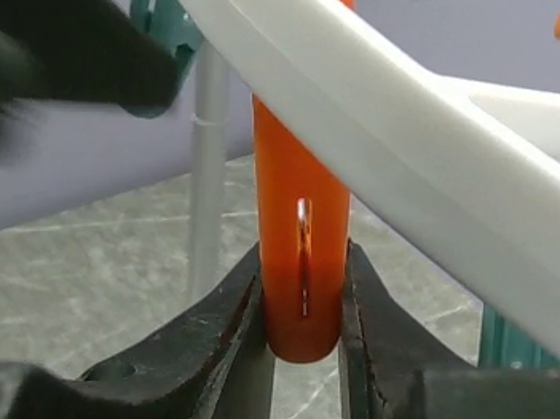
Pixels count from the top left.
Looking at this photo, would you say the spot at 310,184 is nearer to the camera than the spot at 556,298? (Y/N)
Answer: N
Is it more than 40 mm from the camera to the spot at 130,367? (Y/N)
Answer: Y
Is it more than 800 mm from the camera to the spot at 444,34? (Y/N)
Answer: N
